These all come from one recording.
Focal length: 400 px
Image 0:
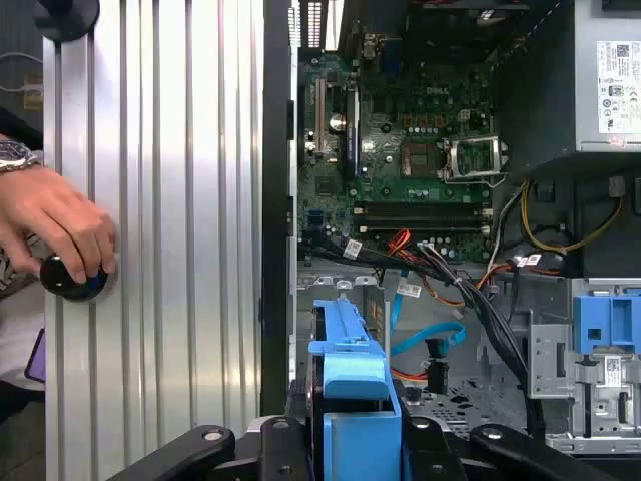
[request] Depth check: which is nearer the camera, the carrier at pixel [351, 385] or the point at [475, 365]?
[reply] the carrier at pixel [351, 385]
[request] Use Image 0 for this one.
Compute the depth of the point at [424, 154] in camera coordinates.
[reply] 46.6 cm
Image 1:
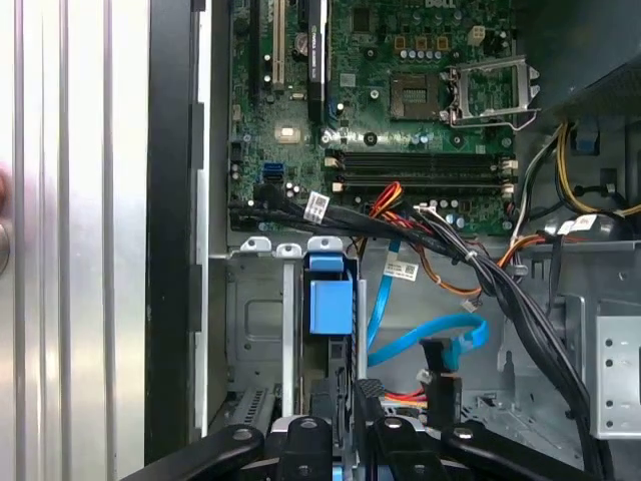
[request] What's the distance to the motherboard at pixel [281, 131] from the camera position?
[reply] 33.9 cm
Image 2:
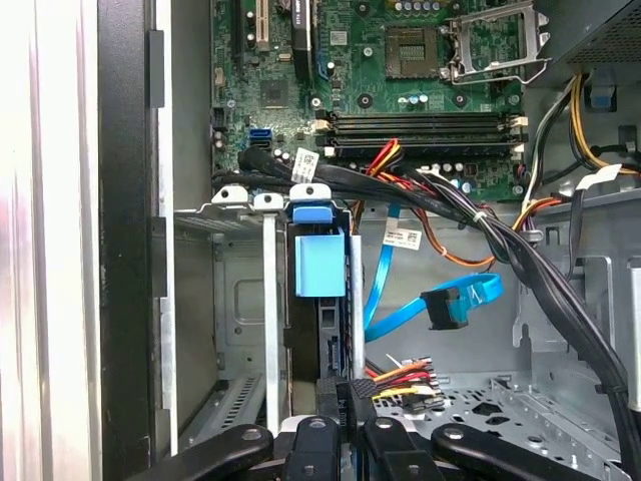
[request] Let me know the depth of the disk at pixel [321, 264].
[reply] 16.9 cm
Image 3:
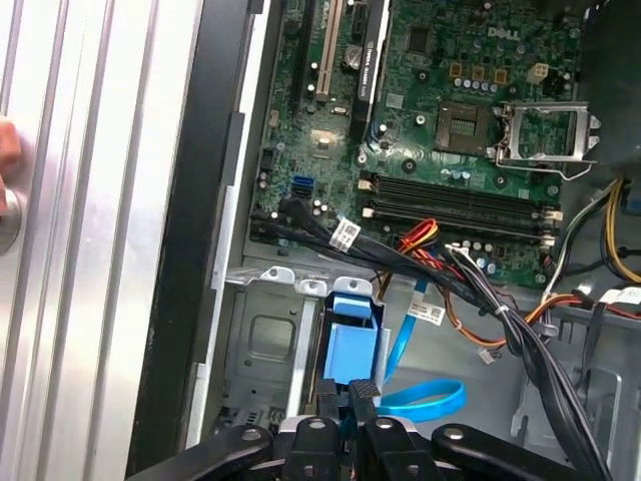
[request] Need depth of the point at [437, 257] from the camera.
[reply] 27.3 cm
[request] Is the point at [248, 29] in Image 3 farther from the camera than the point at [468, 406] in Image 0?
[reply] no
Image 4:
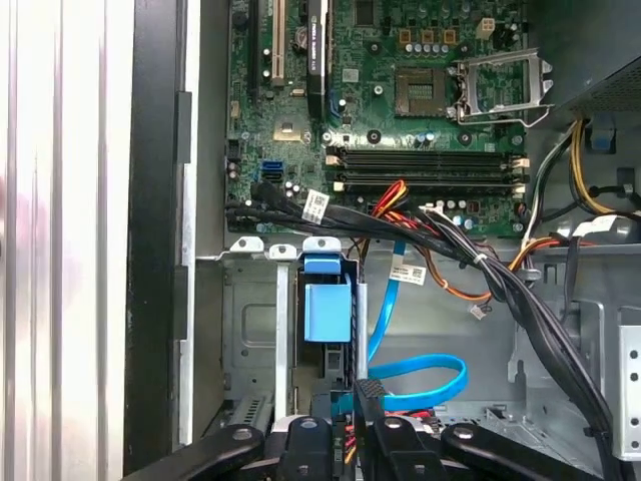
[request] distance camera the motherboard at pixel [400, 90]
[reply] 32.7 cm
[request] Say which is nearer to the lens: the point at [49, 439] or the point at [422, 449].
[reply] the point at [422, 449]
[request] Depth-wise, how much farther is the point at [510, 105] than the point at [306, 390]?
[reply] 12.5 cm
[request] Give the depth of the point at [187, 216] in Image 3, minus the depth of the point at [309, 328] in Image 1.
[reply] -3.2 cm
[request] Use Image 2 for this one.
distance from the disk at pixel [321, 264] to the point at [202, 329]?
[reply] 14.4 cm
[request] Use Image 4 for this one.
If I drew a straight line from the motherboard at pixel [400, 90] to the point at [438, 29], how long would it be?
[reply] 6.2 cm
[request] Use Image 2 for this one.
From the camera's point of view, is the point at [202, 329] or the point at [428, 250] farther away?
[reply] the point at [428, 250]
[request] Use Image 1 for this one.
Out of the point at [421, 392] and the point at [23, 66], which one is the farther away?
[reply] the point at [23, 66]
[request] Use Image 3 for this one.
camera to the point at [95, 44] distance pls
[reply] 34.3 cm
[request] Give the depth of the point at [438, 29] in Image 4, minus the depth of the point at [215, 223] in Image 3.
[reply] 16.3 cm
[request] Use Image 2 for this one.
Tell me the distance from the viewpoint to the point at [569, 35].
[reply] 26.4 cm
